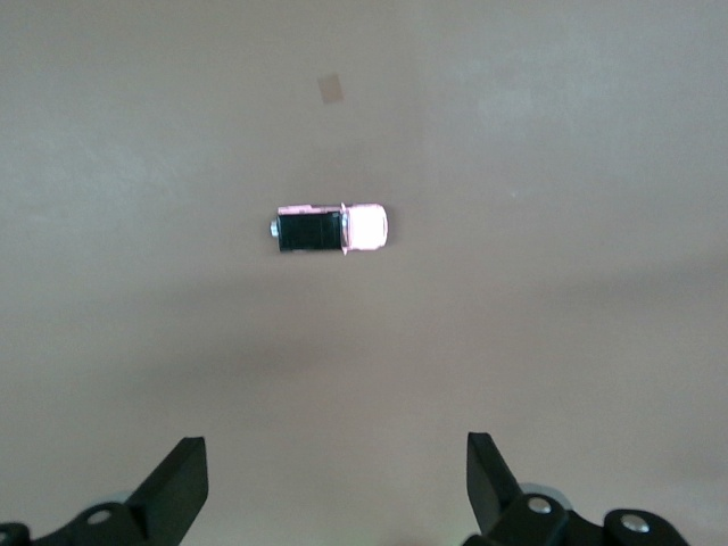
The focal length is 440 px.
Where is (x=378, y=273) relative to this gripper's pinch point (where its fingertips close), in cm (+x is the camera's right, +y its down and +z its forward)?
(2.3, -6.8, 37.2)

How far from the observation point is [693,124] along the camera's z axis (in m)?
0.488

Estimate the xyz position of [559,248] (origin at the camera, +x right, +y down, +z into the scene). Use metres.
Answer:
(0.228, -0.035, 0.524)

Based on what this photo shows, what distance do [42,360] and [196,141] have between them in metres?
0.352

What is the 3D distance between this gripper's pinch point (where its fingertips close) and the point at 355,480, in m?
0.490

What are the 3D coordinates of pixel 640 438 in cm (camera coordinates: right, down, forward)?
(36.4, 21.4, 58.1)

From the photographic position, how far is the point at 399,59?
0.479m

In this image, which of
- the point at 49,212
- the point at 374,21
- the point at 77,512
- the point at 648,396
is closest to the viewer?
the point at 374,21

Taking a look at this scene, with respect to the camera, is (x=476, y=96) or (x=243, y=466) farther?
(x=243, y=466)

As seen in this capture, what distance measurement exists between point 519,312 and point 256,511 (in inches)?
17.86

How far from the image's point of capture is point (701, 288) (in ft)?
1.744

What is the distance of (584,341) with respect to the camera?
0.551 meters

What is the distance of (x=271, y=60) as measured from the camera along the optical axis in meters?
0.481

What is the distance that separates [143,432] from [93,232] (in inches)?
10.71

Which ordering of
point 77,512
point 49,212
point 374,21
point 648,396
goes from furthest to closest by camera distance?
point 77,512 > point 648,396 > point 49,212 > point 374,21

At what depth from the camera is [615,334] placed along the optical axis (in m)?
0.548

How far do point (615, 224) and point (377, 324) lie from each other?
0.308m

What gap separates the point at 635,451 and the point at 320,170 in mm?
551

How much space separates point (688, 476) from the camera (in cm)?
59.3

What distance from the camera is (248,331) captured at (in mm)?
556

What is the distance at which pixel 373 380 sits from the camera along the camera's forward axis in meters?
0.568

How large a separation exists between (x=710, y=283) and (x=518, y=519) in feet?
1.895

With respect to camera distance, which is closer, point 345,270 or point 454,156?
point 454,156

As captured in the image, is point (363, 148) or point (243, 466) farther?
point (243, 466)

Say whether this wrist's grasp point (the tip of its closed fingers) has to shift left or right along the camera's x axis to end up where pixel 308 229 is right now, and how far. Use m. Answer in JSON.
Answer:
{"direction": "left", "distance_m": 0.056}

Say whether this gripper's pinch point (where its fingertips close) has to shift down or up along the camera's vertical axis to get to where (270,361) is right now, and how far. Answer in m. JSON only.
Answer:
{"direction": "down", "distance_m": 0.044}

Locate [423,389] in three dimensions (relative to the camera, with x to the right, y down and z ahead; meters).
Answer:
(0.073, 0.144, 0.570)
